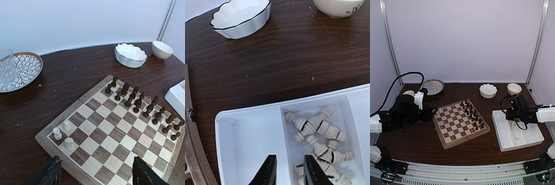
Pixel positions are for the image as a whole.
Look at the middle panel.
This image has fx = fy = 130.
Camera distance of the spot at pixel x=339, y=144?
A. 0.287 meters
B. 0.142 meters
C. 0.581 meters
B.

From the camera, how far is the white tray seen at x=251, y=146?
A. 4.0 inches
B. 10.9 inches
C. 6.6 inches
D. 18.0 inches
C.

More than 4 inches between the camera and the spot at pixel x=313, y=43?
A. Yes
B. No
A.

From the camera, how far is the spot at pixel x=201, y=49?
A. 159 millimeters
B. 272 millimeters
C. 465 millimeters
B.

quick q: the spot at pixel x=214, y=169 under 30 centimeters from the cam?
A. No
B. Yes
B.

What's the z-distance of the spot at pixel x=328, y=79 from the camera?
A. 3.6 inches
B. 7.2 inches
B.

